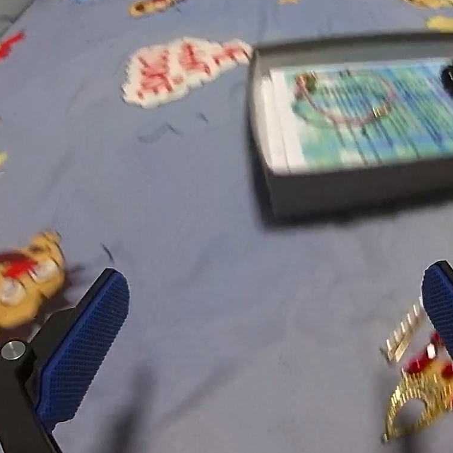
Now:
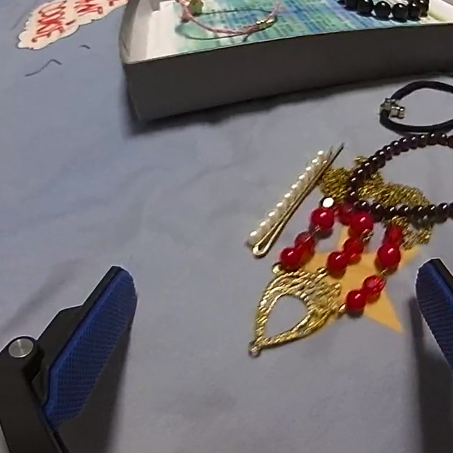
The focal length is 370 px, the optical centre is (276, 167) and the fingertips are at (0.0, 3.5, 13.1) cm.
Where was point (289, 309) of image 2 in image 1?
[413, 407]
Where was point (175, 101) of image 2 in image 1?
[312, 205]
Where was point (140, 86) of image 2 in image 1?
[281, 189]
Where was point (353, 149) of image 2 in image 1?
out of view
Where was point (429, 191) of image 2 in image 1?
out of view
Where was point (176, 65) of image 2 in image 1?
[321, 177]
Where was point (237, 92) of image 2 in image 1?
[366, 198]
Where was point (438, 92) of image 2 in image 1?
out of view
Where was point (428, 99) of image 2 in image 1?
out of view
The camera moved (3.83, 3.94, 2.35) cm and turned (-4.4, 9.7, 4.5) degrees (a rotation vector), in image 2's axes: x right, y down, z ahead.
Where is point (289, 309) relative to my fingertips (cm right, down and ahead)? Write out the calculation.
Same point in image 1: (413, 407)
Lens distortion: too large to triangulate
Estimated depth ~ 11.7 cm
Right of the camera ~ 0.4 cm
Down from the camera ~ 4.7 cm
From the fingertips = (right, down, depth) - fingertips = (0.4, 4.7, 11.7) - (0.0, 3.5, 13.1) = (0.4, 1.2, -1.4) cm
Between the fingers? yes
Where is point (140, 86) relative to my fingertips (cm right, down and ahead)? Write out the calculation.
Same point in image 1: (281, 189)
Lens distortion: too large to triangulate
Estimated depth ~ 17.4 cm
Right of the camera ~ -6.9 cm
Down from the camera ~ -4.0 cm
From the fingertips = (right, down, depth) - fingertips = (-6.9, -4.0, 17.4) - (0.0, 3.5, 13.1) = (-6.9, -7.5, 4.3) cm
Between the fingers? no
